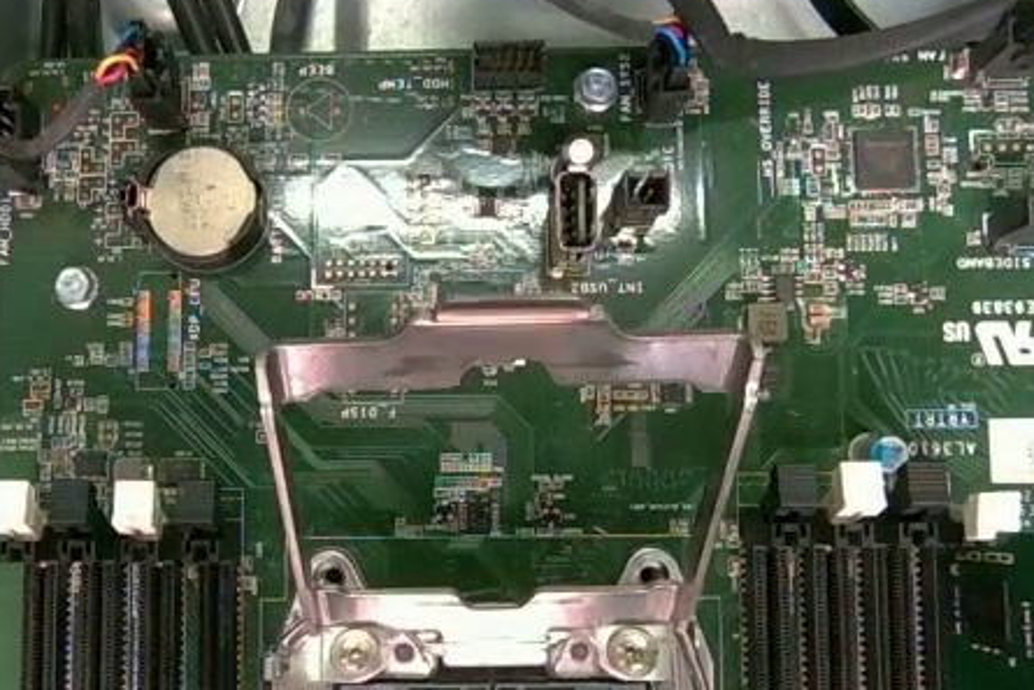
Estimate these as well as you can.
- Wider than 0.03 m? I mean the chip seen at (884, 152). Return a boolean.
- false
